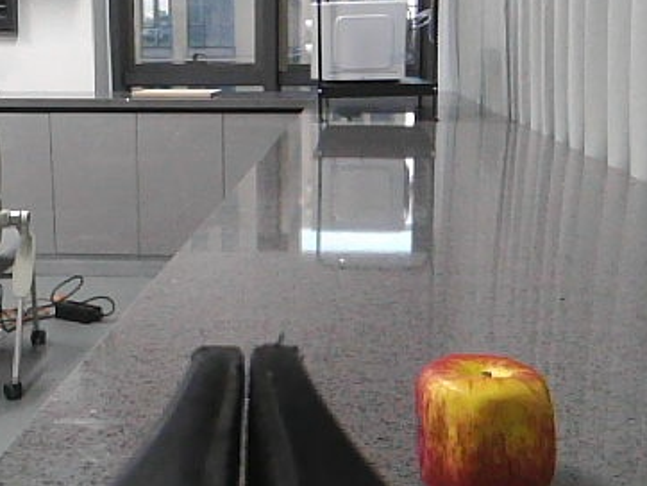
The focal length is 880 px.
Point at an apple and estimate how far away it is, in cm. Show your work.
Position in the image: (487, 435)
Edge pixels: (417, 435), (556, 435)
Size in pixels = 556 - 417 = 139 px
Real size ~ 6.2 cm
Distance from the camera = focal length * real size / size in pixels = 880 * 6.2 / 139 = 39.3 cm
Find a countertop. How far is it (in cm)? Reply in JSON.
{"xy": [394, 274], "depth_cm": 86.6}
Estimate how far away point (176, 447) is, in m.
0.094
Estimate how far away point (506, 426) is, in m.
0.395
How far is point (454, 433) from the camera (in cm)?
40.0
